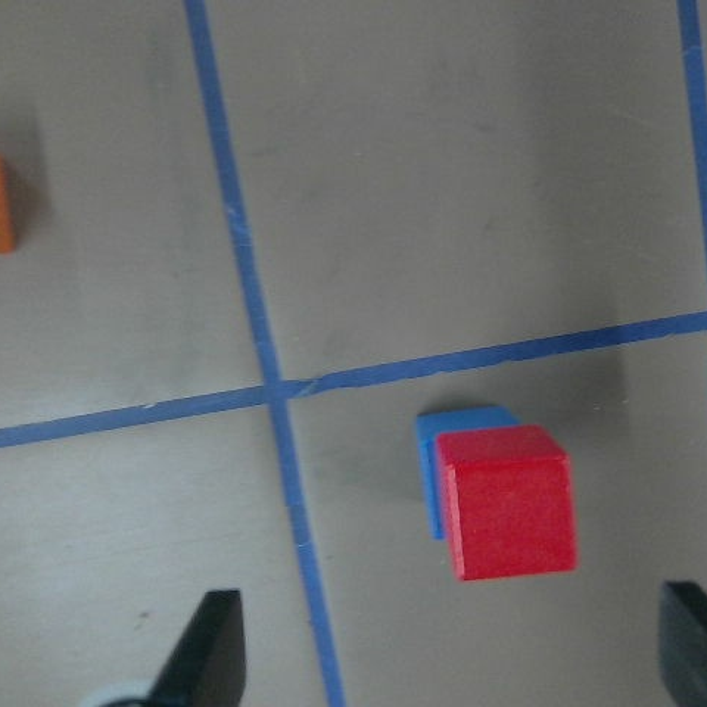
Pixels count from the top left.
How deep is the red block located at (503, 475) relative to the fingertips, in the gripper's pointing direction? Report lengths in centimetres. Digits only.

10.0

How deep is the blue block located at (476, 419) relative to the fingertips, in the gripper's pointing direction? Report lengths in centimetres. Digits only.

17.6

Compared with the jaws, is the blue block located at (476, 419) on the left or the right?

right

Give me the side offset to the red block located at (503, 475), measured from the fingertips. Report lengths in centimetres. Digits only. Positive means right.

+2.8

